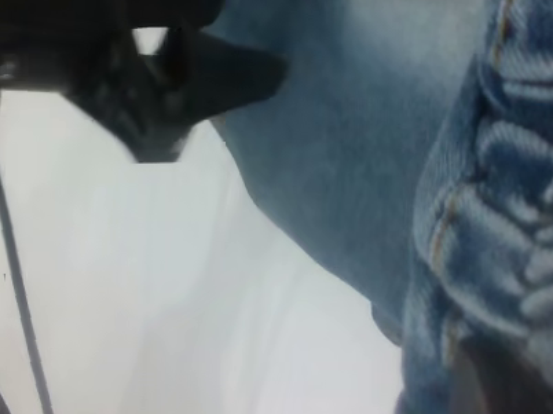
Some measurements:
Depth reading at the spot at pixel (83, 186)?
Options: 240.5 cm | 65.6 cm | 34.3 cm | 125.6 cm
Answer: 65.6 cm
I want to know how far the spot at pixel (92, 413) is from the camera.
Options: 268.4 cm | 554.4 cm | 130.0 cm | 62.9 cm
Answer: 62.9 cm
How far away from the viewer does the spot at pixel (339, 39) sit?
Options: 82.8 cm | 25.5 cm | 37.8 cm | 55.9 cm
Answer: 37.8 cm
What's the distance to the spot at pixel (178, 337) from the camera position?
Options: 53.0 cm | 220.1 cm | 136.9 cm | 85.2 cm
Answer: 53.0 cm
What distance separates the spot at pixel (308, 61) from the camera?
Options: 26.9 cm | 39.5 cm
Answer: 39.5 cm
